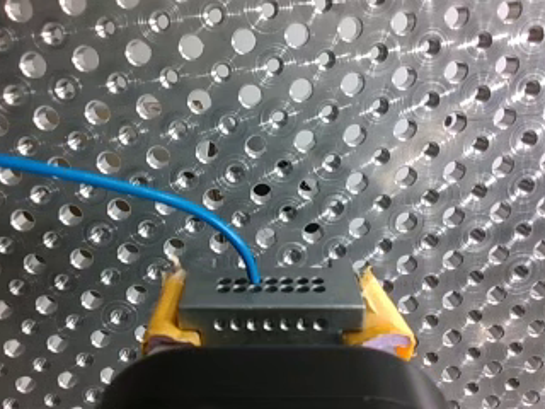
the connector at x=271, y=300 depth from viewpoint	0.121 m.
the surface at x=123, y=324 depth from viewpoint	0.231 m.
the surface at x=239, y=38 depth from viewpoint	0.195 m.
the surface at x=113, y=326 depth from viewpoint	0.231 m.
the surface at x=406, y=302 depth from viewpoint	0.236 m.
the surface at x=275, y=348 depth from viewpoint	0.089 m.
